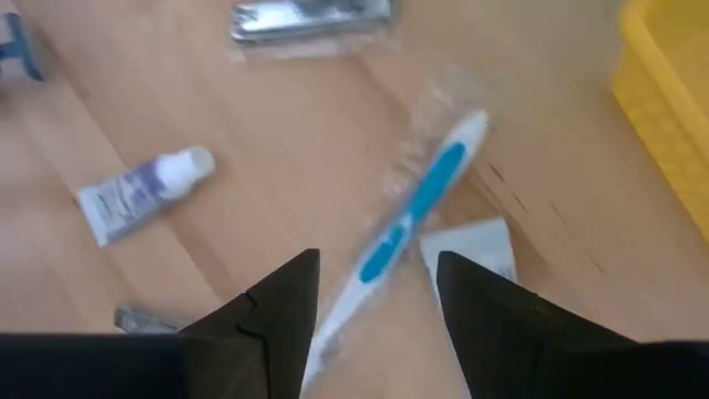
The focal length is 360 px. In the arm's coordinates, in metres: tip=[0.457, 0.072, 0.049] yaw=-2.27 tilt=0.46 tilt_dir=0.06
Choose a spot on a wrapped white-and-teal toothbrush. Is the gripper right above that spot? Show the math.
Wrapped white-and-teal toothbrush: at (412, 216)
Spot straight below the gripper: (413, 240)
Error right in the image ≈ 0.000 m
Error up in the image ≈ 0.011 m
Image right, in the arm's axes = (cos(yaw), sin(yaw)) = (cos(-2.27), sin(-2.27)) = (-0.644, -0.765)
Image up, in the arm's axes = (-sin(yaw), cos(yaw)) = (0.765, -0.644)
Move = error right · image right + error up · image up = 0.000 · (-0.644, -0.765) + 0.011 · (0.765, -0.644) = (0.008, -0.007) m
Target = tip + move = (0.457, 0.072) + (0.008, -0.007) = (0.465, 0.065) m
Distance to move = √(0.008² + (-0.007)²) = 0.011 m
Lined up (within 0.02 m)? 0.011 < 0.02, so yes
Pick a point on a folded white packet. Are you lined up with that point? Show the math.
Folded white packet: at (471, 246)
Spot straight below the gripper: (413, 240)
Error right in the image ≈ 0.025 m
Error up in the image ≈ -0.001 m
Image right, in the arm's axes = (cos(yaw), sin(yaw)) = (cos(-2.27), sin(-2.27)) = (-0.644, -0.765)
Image up, in the arm's axes = (-sin(yaw), cos(yaw)) = (0.765, -0.644)
Move = error right · image right + error up · image up = 0.025 · (-0.644, -0.765) + (-0.001) · (0.765, -0.644) = (-0.017, -0.018) m
Target = tip + move = (0.457, 0.072) + (-0.017, -0.018) = (0.440, 0.054) m
Distance to move = √((-0.017)² + (-0.018)²) = 0.025 m
Lined up (within 0.02 m)? 0.025 ≥ 0.02, so no
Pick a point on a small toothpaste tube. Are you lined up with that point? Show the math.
Small toothpaste tube: at (145, 191)
Spot straight below the gripper: (413, 240)
Error right in the image ≈ -0.137 m
Error up in the image ≈ 0.020 m
Image right, in the arm's axes = (cos(yaw), sin(yaw)) = (cos(-2.27), sin(-2.27)) = (-0.644, -0.765)
Image up, in the arm's axes = (-sin(yaw), cos(yaw)) = (0.765, -0.644)
Move = error right · image right + error up · image up = -0.137 · (-0.644, -0.765) + 0.020 · (0.765, -0.644) = (0.104, 0.092) m
Target = tip + move = (0.457, 0.072) + (0.104, 0.092) = (0.561, 0.164) m
Distance to move = √(0.104² + 0.092²) = 0.139 m
Lined up (within 0.02 m)? 0.139 ≥ 0.02, so no
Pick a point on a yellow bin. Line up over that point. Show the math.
Yellow bin: at (670, 100)
Spot straight below the gripper: (413, 240)
Error right in the image ≈ 0.078 m
Error up in the image ≈ 0.049 m
Image right, in the arm's axes = (cos(yaw), sin(yaw)) = (cos(-2.27), sin(-2.27)) = (-0.644, -0.765)
Image up, in the arm's axes = (-sin(yaw), cos(yaw)) = (0.765, -0.644)
Move = error right · image right + error up · image up = 0.078 · (-0.644, -0.765) + 0.049 · (0.765, -0.644) = (-0.013, -0.091) m
Target = tip + move = (0.457, 0.072) + (-0.013, -0.091) = (0.444, -0.019) m
Distance to move = √((-0.013)² + (-0.091)²) = 0.092 m
Already lined up (within 0.02 m)? 0.092 ≥ 0.02, so no
